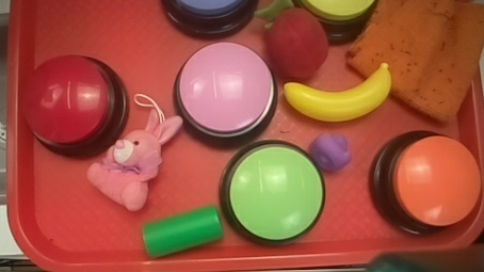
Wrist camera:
<question>If you measured the green cylinder with a tape, what would you get along its longest side? I need it in cm. Round it.</question>
<answer>Around 6 centimeters.</answer>
<question>Does the green cylinder have a width larger than 6.2 centimeters?</question>
<answer>No.</answer>
<question>Range to the red button seen at (74,104)? I need it in cm. Round it.</question>
<answer>Around 27 centimeters.</answer>
<question>the pink button seen at (224,90), width
I need it in cm. Round it.</question>
<answer>Around 8 centimeters.</answer>
<question>Along the viewing direction, how far away is the pink bunny? I need it in cm. Round it.</question>
<answer>Around 27 centimeters.</answer>
<question>How wide do my fingers need to spread to hold the red strawberry? I need it in cm. Round it.</question>
<answer>Around 5 centimeters.</answer>
